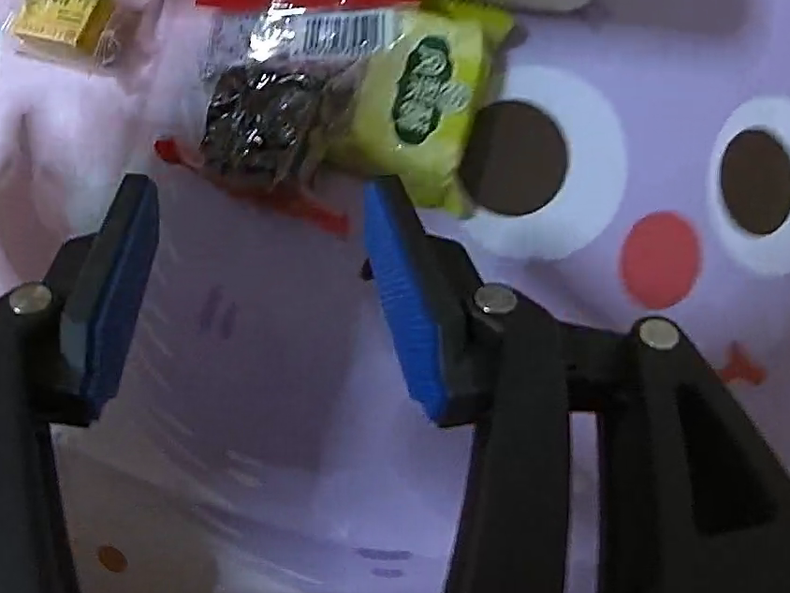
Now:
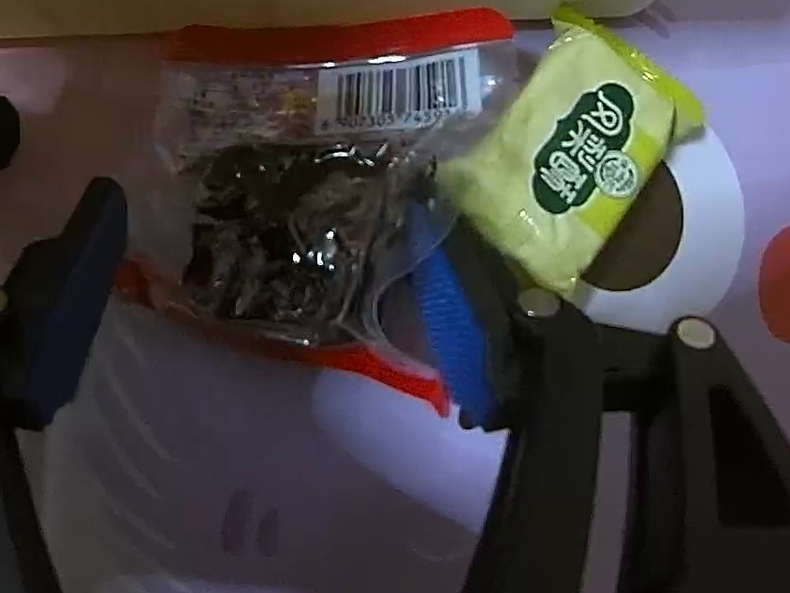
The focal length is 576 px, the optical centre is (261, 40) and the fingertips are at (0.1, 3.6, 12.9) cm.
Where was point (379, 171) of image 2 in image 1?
[318, 88]
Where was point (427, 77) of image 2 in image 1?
[361, 25]
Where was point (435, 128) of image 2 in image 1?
[359, 61]
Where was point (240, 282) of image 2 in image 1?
[232, 152]
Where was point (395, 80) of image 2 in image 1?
[342, 25]
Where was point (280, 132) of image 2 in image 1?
[268, 56]
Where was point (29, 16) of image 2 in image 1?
out of view
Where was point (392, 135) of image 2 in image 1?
[332, 64]
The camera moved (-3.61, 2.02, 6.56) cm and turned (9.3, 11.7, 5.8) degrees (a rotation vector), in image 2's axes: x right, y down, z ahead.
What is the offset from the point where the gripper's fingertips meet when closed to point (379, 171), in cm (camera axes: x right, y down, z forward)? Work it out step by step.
In image 1: (318, 88)
Lens distortion: small
With the camera's turn undone = (318, 88) rotated by (-9.3, -11.7, -5.8) degrees = (209, 184)
Parallax in x = 209 - 379 = -170 px
Pixels from centre = 209 - 261 = -52 px
Depth = (focal length * move right - pixels from centre * move ahead) / parallax = (576 * (-3.61) - (-52) * 6.56) / (-170) = (-2079.36 - (-341.12)) / (-170) = -1738.24 / (-170) = 10.2 cm
Right of the camera = (x - centre x) * depth / focal length = (379 - 261) * 10.2 / 576 = 2.1 cm
Down from the camera = (y - centre y) * depth / focal length = (171 - 40) * 10.2 / 576 = 2.3 cm
Offset = (right, down, depth) - fingertips = (2.1, 2.3, 10.2) - (0.1, 3.6, 12.9) = (2.0, -1.3, -2.7) cm
Would closing now pinch that exact spot? no
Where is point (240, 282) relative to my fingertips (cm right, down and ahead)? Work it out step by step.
In image 1: (232, 152)
Lens distortion: small
With the camera's turn undone = (232, 152) rotated by (-9.3, -11.7, -5.8) degrees = (124, 267)
Parallax in x = 124 - 240 = -116 px
Pixels from centre = 124 - 261 = -137 px
Depth = (focal length * move right - pixels from centre * move ahead) / parallax = (576 * (-3.61) - (-137) * 6.56) / (-116) = (-2079.36 - (-898.72)) / (-116) = -1180.64 / (-116) = 10.2 cm
Right of the camera ≈ -0.4 cm
Down from the camera ≈ 4.6 cm
Offset = (right, down, depth) - fingertips = (-0.4, 4.6, 10.2) - (0.1, 3.6, 12.9) = (-0.5, 1.0, -2.7) cm
Would closing now pinch that exact spot? maybe
